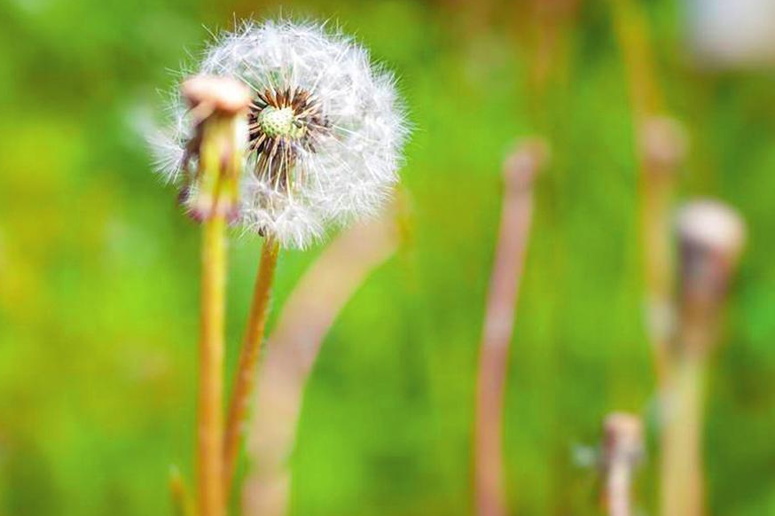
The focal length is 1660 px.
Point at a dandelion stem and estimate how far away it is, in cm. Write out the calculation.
Position in the image: (248, 357)
Edge pixels: (227, 496), (272, 238)
Span in the image = sqrt((272 - 227)^2 + (496 - 238)^2) = 262 px
Real span: about 4.3 cm
Distance = focal length * real span / span in the image = 1660 * 4.3 / 262 = 27.2 cm
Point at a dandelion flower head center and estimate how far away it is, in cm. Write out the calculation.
Position in the image: (283, 132)
Edge pixels: (272, 187), (293, 87)
Span in the image = sqrt((293 - 272)^2 + (187 - 87)^2) = 102 px
Real span: about 1.7 cm
Distance = focal length * real span / span in the image = 1660 * 1.7 / 102 = 27.7 cm
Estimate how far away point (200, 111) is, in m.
0.248
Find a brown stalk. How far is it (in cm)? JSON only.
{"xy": [214, 216], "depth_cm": 24.8}
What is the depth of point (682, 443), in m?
0.359
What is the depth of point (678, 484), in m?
0.360
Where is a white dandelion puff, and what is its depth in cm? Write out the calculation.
Position in the image: (301, 129)
Edge pixels: (230, 32), (364, 217)
Span in the image = sqrt((364 - 230)^2 + (217 - 32)^2) = 228 px
Real span: about 4.0 cm
Distance = focal length * real span / span in the image = 1660 * 4.0 / 228 = 29.1 cm
